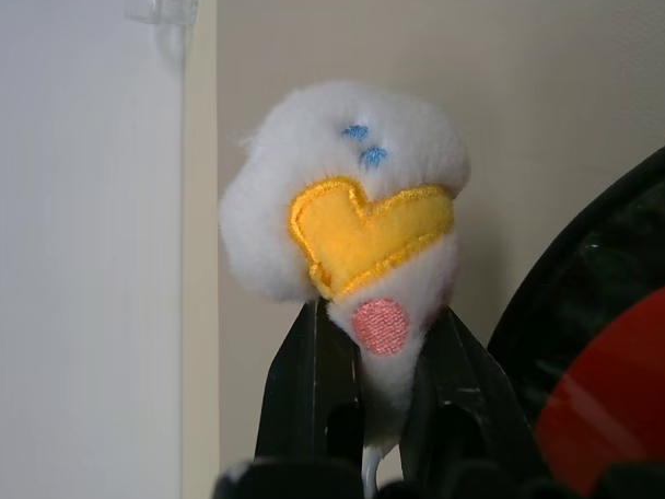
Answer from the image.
### Give me the range from the camera to pixel 603,259. Measure in cm. Just the number.
9.8

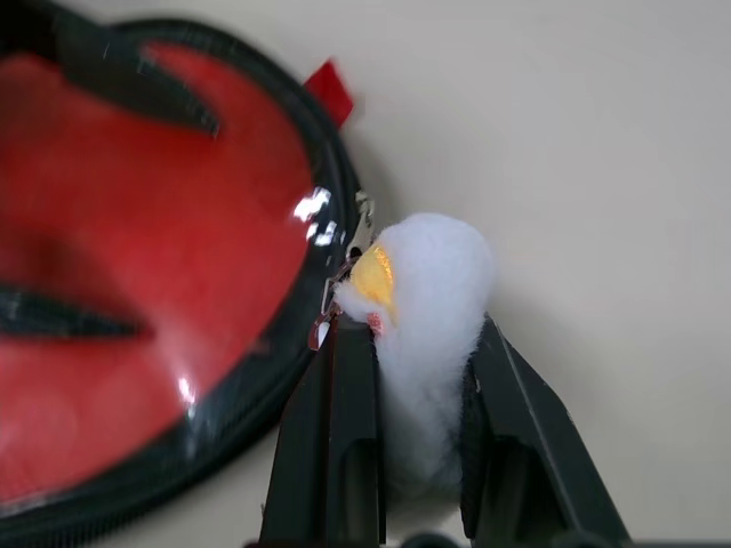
### Give me the range from the camera to the charm seen at 428,308. Measure in cm. Just the number.
7.0

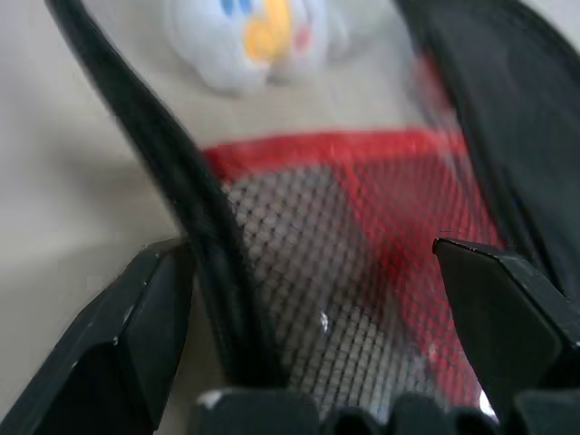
### Give me the range from the camera to pixel 339,326. Measure in cm. Just the number.
10.3

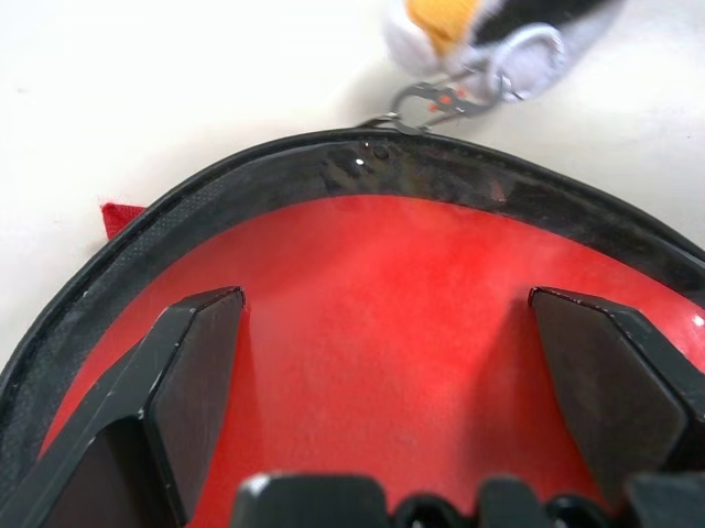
### Give me the range from the camera to the case seen at 375,297. Measure in cm. Just the number.
10.6

